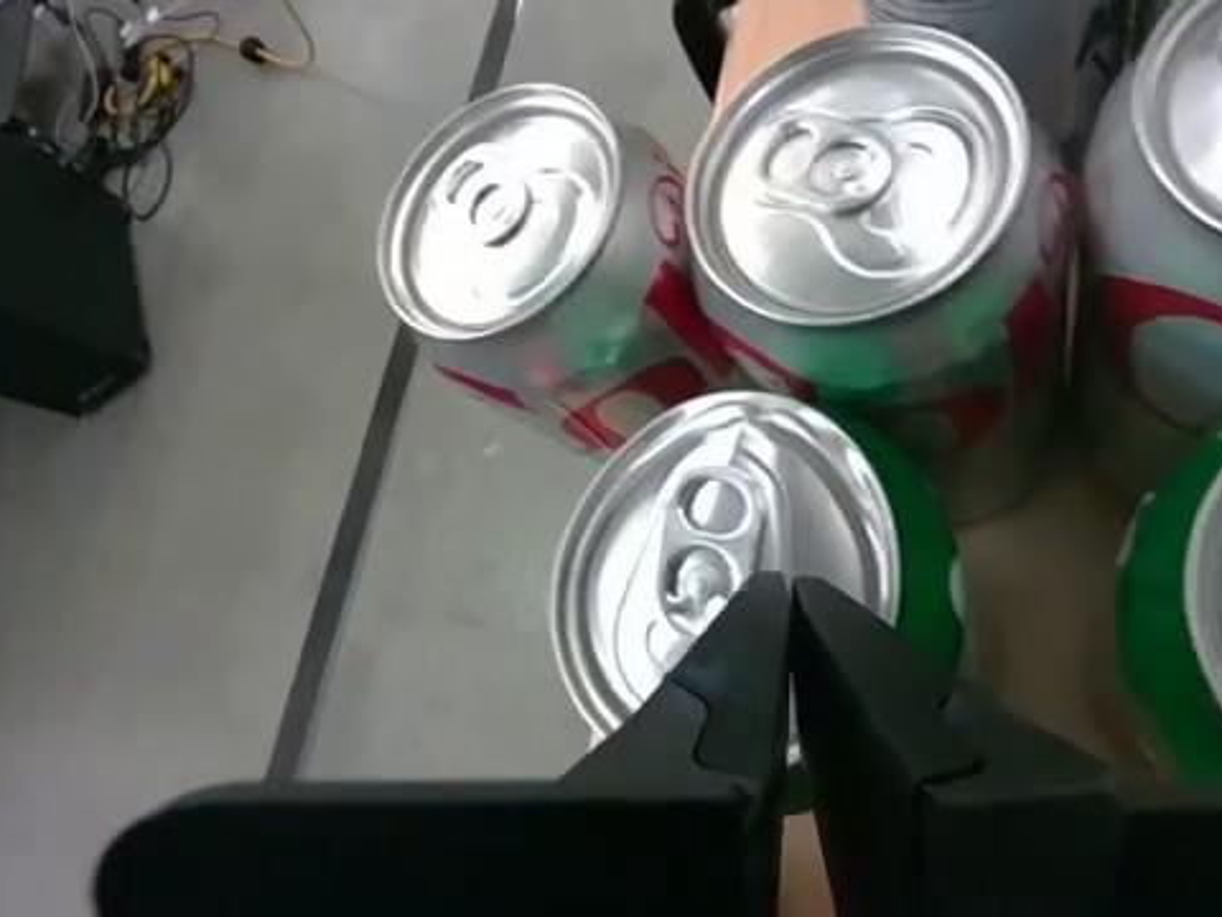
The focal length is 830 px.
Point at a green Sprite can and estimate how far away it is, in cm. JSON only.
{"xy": [749, 487], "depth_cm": 11.7}
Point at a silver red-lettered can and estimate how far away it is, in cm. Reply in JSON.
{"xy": [535, 276], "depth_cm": 14.5}
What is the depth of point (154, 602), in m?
1.735
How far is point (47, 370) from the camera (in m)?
1.825
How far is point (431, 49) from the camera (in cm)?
188.8
